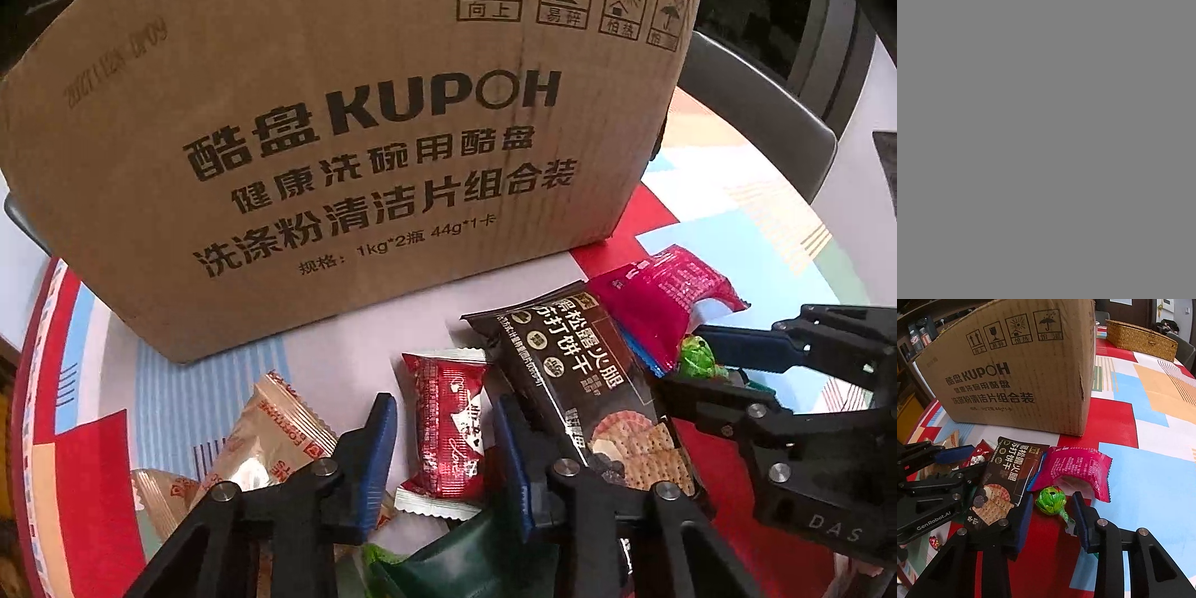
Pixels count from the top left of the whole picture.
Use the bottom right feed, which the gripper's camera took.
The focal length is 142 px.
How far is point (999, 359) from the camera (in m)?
0.091
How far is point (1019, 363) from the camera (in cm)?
9.2
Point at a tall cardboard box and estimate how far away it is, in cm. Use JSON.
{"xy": [1016, 368], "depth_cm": 9.7}
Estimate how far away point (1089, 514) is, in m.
0.086
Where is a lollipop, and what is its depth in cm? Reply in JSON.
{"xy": [1050, 502], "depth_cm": 10.9}
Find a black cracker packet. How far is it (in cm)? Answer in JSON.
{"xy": [1009, 471], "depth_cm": 13.3}
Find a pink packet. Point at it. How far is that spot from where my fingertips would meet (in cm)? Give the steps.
Where the fingertips would meet: at (1053, 496), depth ~ 12.9 cm
Pink packet: at (1078, 469), depth ~ 10.7 cm
Forward = object depth - fingertip depth = 10.7 - 12.9 = -2.2 cm
Right of the fingertips ~ 1.9 cm
Down from the fingertips ~ -2.7 cm
Straight-line distance = sqrt(forward**2 + right**2 + down**2) = sqrt((-2.2)**2 + 1.9**2 + (-2.7)**2) = 4.0 cm
